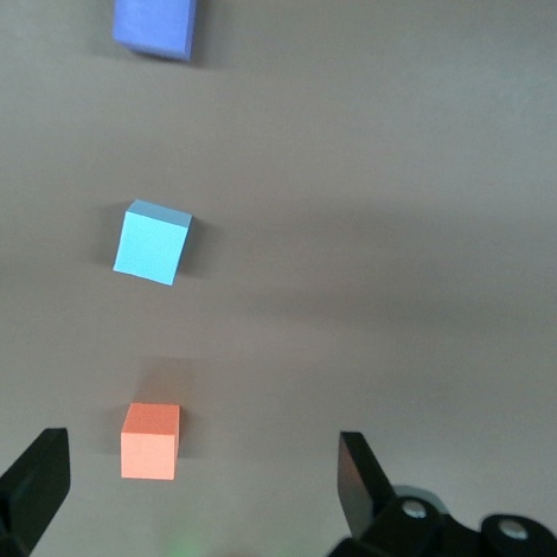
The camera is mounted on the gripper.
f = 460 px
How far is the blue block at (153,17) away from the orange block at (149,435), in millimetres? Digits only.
415
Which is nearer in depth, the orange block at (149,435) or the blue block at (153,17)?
blue block
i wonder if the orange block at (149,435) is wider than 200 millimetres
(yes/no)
No
